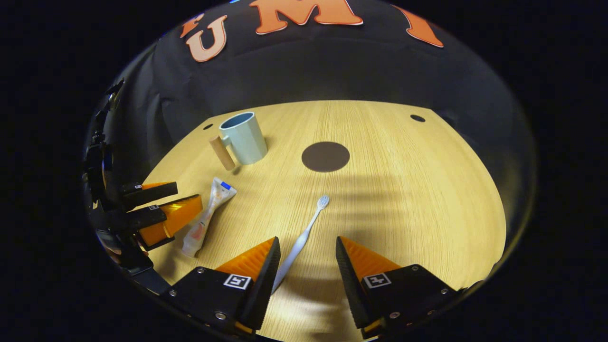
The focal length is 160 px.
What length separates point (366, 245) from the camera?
0.16 m

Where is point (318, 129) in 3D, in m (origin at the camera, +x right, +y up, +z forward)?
(0.031, 0.123, 0.346)

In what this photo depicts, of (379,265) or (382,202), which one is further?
(382,202)

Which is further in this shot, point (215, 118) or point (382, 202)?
point (215, 118)

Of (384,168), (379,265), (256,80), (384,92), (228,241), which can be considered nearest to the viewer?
(379,265)

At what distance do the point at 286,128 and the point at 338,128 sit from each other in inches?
5.20

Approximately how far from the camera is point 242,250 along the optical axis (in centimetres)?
17.1

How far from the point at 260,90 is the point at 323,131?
0.39 m

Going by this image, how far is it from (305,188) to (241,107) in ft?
1.85

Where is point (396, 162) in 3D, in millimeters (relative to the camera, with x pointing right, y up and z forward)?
(165, 26, 239)

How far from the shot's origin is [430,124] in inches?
12.49

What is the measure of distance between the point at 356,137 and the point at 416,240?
0.26m

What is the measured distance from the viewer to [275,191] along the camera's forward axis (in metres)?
0.24

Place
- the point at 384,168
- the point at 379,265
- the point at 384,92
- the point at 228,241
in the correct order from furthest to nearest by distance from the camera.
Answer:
the point at 384,92
the point at 384,168
the point at 228,241
the point at 379,265

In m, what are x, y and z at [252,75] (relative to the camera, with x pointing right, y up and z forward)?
(-0.205, 0.440, 0.444)

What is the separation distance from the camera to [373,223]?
17.4cm

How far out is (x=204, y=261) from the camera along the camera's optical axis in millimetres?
157

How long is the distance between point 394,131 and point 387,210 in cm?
23.5

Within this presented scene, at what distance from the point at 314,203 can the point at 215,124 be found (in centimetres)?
57.8

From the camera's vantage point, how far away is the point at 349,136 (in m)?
0.31

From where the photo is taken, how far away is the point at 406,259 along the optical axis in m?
0.13

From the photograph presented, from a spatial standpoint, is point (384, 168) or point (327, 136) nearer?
point (384, 168)

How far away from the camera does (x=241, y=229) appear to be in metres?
0.20
